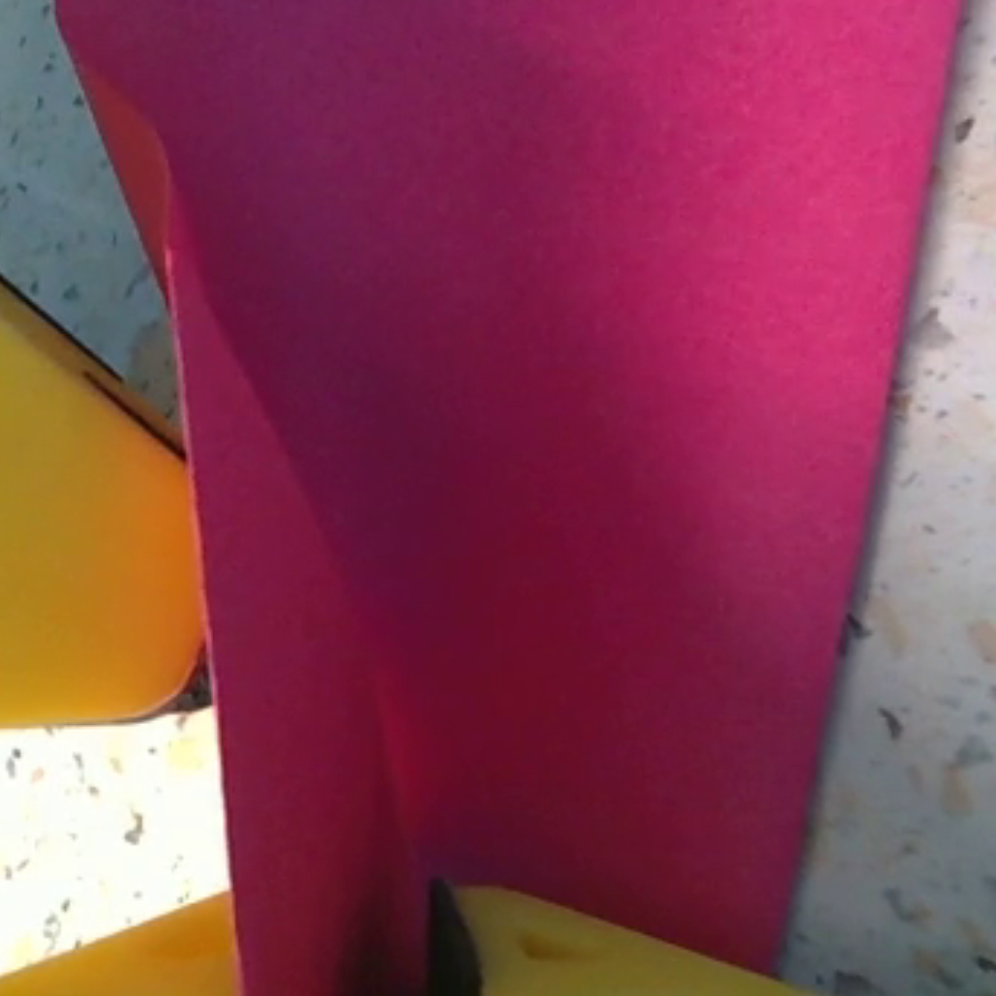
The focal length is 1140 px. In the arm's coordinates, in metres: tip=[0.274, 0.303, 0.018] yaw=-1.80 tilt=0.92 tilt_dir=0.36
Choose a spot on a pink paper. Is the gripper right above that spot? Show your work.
Pink paper: at (535, 175)
Going straight down, the gripper lands at: (372, 941)
Error right in the picture ~ 0.016 m
Error up in the picture ~ 0.068 m
Picture right, in the arm's axes = (cos(yaw), sin(yaw)) = (cos(-1.80), sin(-1.80)) = (-0.227, -0.974)
Picture up, in the arm's axes = (-sin(yaw), cos(yaw)) = (0.974, -0.227)
Move = error right * picture right + error up * picture up = 0.016 * (-0.227, -0.974) + 0.068 * (0.974, -0.227) = (0.063, -0.031) m
Target = tip + move = (0.274, 0.303) + (0.063, -0.031) = (0.337, 0.272) m
Distance to move = sqrt(0.063**2 + (-0.031)**2) = 0.070 m
Lined up (within 0.02 m)? 0.070 >= 0.02, so no
